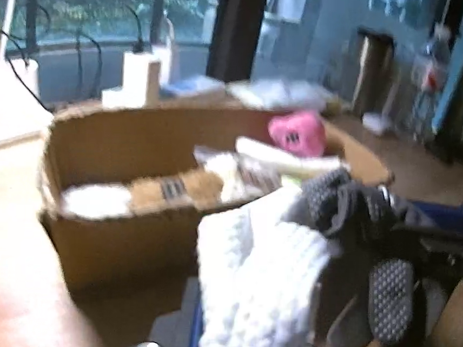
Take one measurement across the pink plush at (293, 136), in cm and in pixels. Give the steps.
Actual span ≈ 5.0 cm
Edge pixels: (272, 140), (325, 131)
Span in the image = √((325 − 272)² + (140 − 131)²) = 54 px
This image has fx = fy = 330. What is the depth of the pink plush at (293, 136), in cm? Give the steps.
Distance from the camera = focal length × actual span / span in the image = 330 × 5.0 / 54 = 30.6 cm
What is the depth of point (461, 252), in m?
0.127
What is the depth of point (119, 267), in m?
0.191
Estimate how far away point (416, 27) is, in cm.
138.2
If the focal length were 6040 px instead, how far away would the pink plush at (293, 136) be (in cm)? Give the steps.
Distance from the camera = focal length × actual span / span in the image = 6040 × 5.0 / 54 = 559.3 cm
